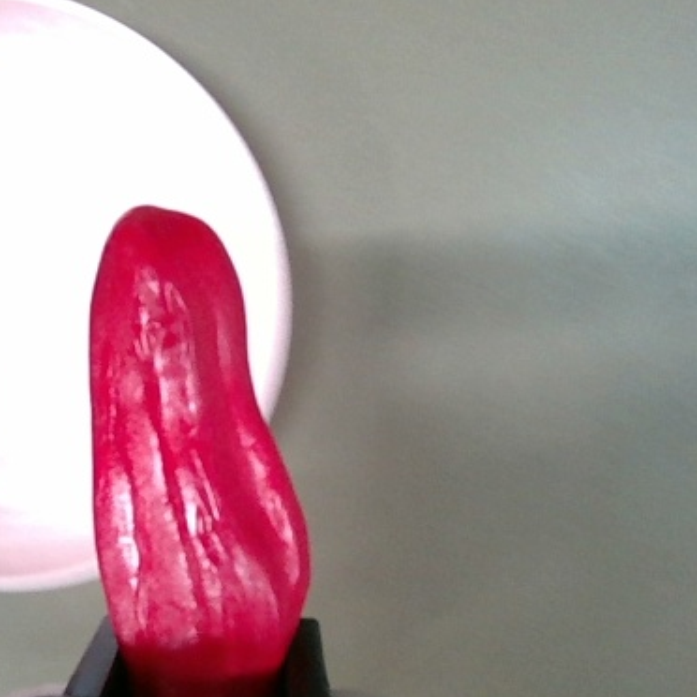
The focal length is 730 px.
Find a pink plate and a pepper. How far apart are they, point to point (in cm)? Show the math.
Pink plate: pixel (36, 118), depth ≈ 25.2 cm
Pepper: pixel (199, 525), depth ≈ 12.1 cm
Offset in the image plane ≈ 13.8 cm
Depth offset = 25.2 - 12.1 = 13.1 cm
Distance = √(offset in the image plane² + depth offset²) = √(13.8² + 13.1²) = 19.0 cm
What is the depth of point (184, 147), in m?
0.244
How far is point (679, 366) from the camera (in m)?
0.268
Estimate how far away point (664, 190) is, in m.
0.258
